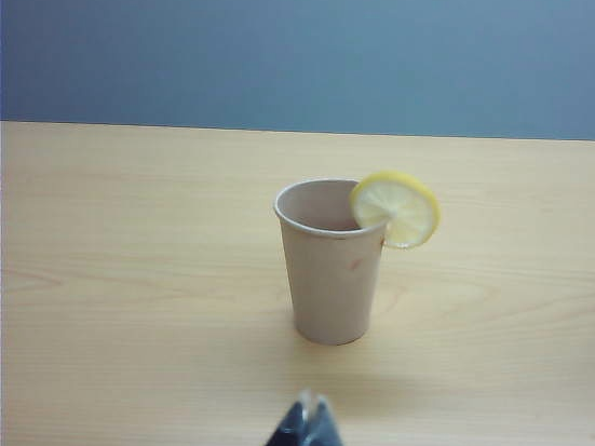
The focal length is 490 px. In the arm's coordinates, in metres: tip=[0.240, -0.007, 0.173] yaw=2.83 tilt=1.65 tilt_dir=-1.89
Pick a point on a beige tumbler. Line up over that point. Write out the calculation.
Beige tumbler: pixel (329, 260)
Going straight down, the gripper lands: below the image
Error right in the image ≈ -0.006 m
Error up in the image ≈ 0.182 m
Image right, in the arm's axes = (cos(yaw), sin(yaw)) = (cos(2.83), sin(2.83)) = (-0.952, 0.307)
Image up, in the arm's axes = (-sin(yaw), cos(yaw)) = (-0.307, -0.952)
Move = error right × image right + error up × image up = -0.006 × (-0.952, 0.307) + 0.182 × (-0.307, -0.952) = (-0.050, -0.175) m
Target = tip + move = (0.240, -0.007) + (-0.050, -0.175) = (0.190, -0.182) m
Distance to move = √((-0.050)² + (-0.175)²) = 0.182 m
Lined up to begin with (within 0.02 m)? 0.182 ≥ 0.02, so no
